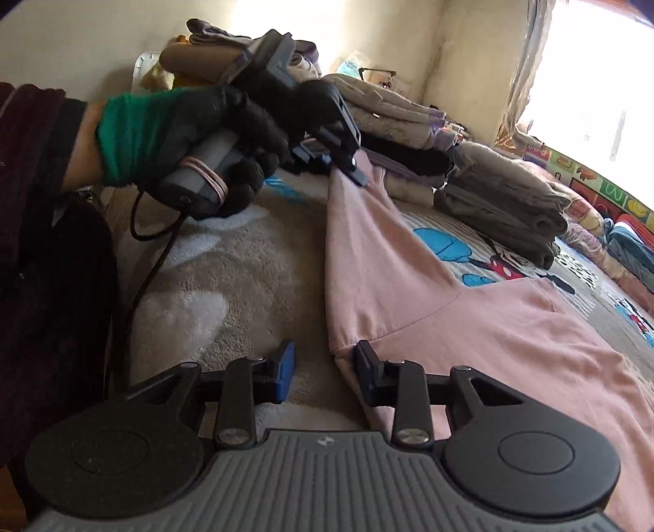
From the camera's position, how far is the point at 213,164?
0.574 feet

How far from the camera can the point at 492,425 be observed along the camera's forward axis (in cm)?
5.5

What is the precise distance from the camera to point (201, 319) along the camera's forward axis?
15.2 centimetres

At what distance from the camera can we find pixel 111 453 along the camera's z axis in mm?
42

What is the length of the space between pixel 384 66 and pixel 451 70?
55.0 centimetres

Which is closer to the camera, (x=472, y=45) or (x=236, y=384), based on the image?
(x=236, y=384)

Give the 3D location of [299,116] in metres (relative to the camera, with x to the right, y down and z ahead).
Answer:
(-0.019, -0.124, 0.215)

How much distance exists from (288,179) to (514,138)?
1.673m

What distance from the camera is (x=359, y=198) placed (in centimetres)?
26.7

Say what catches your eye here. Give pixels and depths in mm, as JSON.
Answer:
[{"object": "sleeve", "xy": [368, 245], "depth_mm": 221}, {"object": "pink sweater", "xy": [510, 339], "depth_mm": 178}]

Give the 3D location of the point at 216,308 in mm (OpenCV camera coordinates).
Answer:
(-59, 18, 162)

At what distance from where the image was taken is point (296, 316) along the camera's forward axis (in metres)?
0.172

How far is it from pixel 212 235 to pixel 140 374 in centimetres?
12.7

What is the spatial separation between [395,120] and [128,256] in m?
0.435

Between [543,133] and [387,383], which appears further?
[543,133]

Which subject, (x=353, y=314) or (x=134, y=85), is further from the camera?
(x=134, y=85)

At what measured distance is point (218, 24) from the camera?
1085 millimetres

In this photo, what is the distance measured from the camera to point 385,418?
11.5 centimetres
